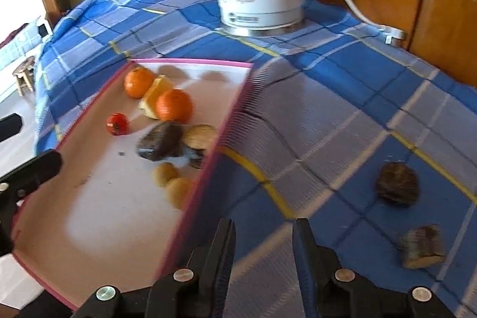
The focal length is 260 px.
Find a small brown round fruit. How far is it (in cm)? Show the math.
Position in the image: (178, 188)
Edges: (172, 204), (181, 177)
Apparent span = sqrt((181 - 172)**2 + (204 - 177)**2) = 28 px
Physical span ~ 2.3 cm
Depth = focal length * physical span / apparent span = 260 * 2.3 / 28 = 21.4 cm
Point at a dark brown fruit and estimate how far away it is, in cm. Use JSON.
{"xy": [396, 186], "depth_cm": 20.5}
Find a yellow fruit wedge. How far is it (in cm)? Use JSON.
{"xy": [162, 83], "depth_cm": 26.9}
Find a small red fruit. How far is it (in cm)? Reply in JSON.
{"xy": [117, 121], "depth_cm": 25.4}
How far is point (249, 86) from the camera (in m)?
0.295
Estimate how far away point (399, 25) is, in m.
0.388
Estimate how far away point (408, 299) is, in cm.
6.3
